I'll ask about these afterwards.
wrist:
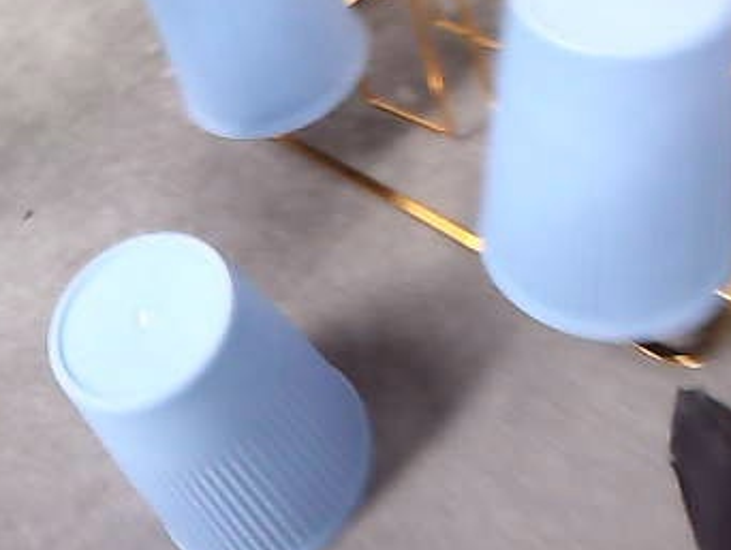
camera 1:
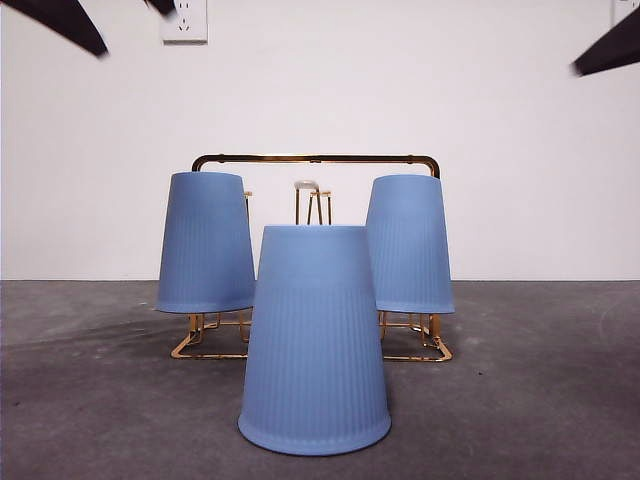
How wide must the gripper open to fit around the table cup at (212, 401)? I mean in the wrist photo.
~6.7 cm
